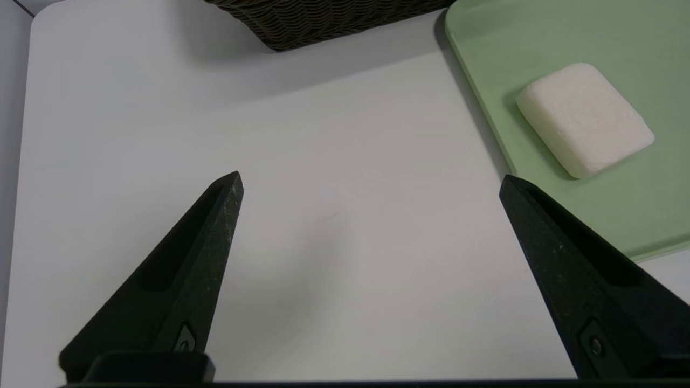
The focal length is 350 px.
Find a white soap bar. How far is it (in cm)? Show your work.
Pixel: (588, 124)
Opposite edges: (550, 74), (617, 161)
Apparent size = sqrt((617 - 550)**2 + (161 - 74)**2) = 110 px
True size ~ 8.3 cm
Depth = focal length * true size / apparent size = 350 * 8.3 / 110 = 26.4 cm
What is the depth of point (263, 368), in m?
0.248
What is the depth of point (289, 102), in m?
0.326
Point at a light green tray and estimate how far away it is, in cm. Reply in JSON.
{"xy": [518, 38], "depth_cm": 32.3}
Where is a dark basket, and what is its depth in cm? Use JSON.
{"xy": [291, 23], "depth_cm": 30.4}
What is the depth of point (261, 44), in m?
0.354
